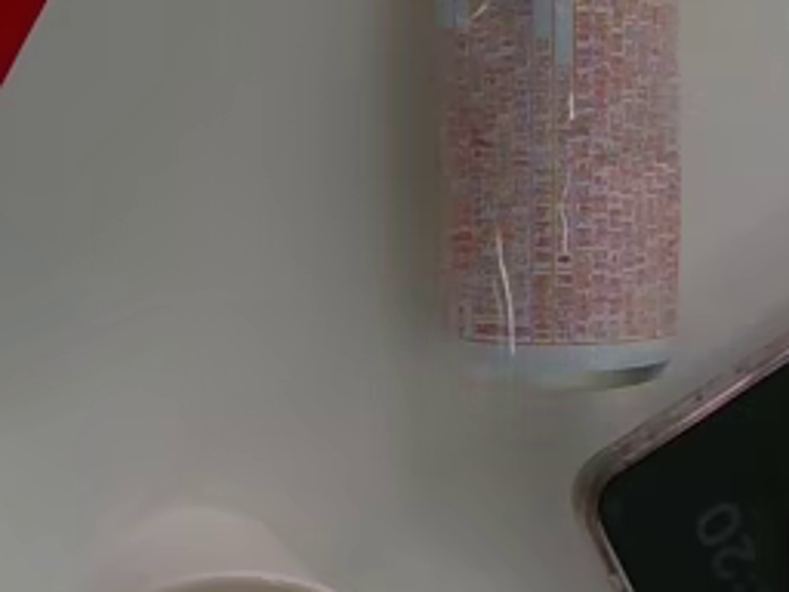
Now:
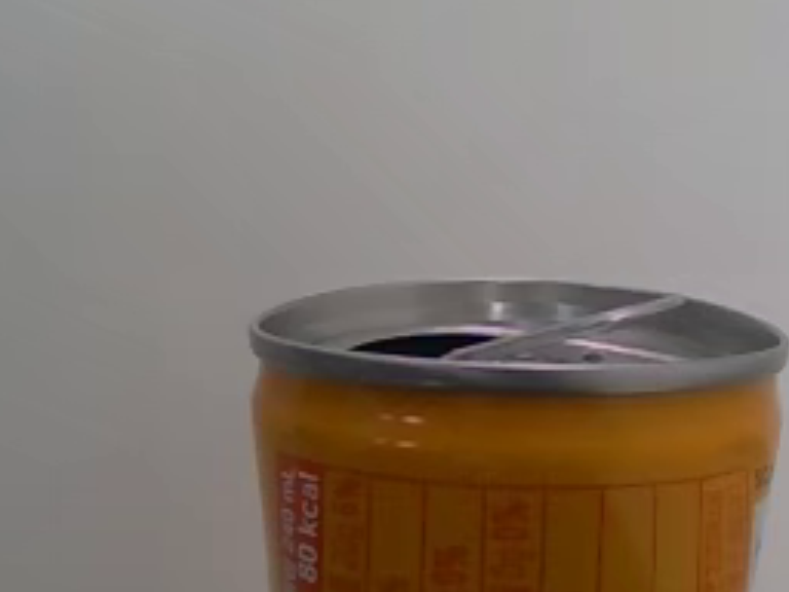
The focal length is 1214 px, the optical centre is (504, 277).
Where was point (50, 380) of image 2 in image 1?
out of view
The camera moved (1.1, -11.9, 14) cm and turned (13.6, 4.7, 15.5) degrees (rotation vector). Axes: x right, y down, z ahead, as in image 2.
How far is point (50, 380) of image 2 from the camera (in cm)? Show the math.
In image 1: out of view, so can't triangulate
Depth by eye: about 17.8 cm
